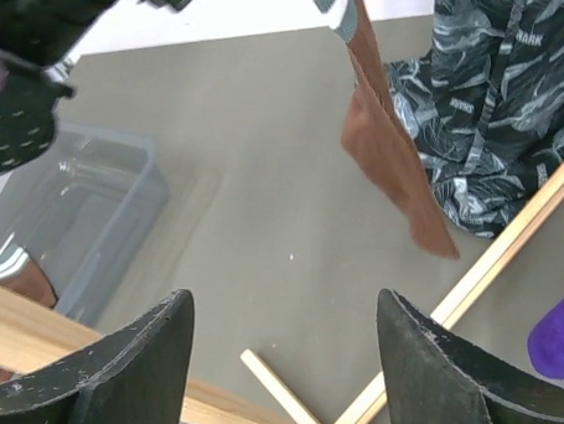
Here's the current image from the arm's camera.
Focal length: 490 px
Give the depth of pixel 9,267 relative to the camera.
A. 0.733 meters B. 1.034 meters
A. 0.733 meters
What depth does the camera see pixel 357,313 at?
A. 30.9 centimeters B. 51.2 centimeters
B. 51.2 centimeters
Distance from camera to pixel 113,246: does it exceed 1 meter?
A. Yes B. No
B. No
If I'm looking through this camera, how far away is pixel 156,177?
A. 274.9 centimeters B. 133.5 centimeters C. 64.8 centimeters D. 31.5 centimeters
C. 64.8 centimeters
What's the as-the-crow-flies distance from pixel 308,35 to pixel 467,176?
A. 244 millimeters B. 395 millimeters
B. 395 millimeters
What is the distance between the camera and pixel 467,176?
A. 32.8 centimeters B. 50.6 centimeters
B. 50.6 centimeters
